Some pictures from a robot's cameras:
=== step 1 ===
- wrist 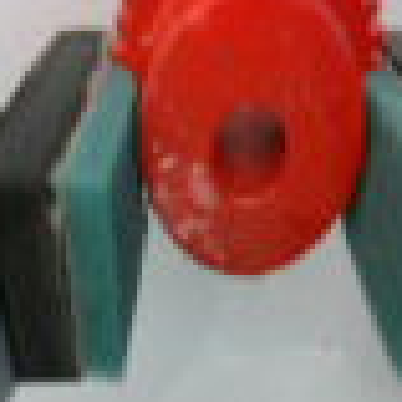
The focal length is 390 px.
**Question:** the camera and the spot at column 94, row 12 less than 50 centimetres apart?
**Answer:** Yes

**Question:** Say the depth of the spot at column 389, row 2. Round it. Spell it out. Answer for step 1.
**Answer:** Twenty-six centimetres

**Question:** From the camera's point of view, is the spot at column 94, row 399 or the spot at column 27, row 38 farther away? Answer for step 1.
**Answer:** The spot at column 94, row 399

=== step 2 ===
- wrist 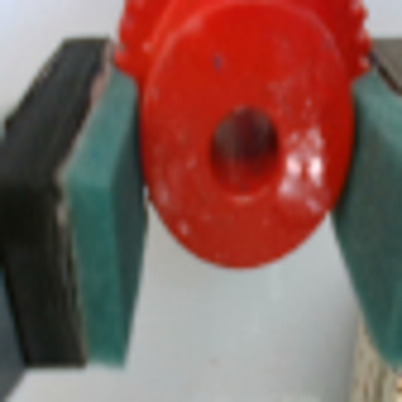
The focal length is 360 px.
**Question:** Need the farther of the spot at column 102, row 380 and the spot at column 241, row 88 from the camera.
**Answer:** The spot at column 102, row 380

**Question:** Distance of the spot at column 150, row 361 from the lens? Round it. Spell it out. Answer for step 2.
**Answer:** Thirty-five centimetres

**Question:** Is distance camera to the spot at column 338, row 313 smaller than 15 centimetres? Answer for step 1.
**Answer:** No

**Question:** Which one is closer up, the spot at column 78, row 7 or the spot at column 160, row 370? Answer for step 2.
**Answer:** The spot at column 78, row 7

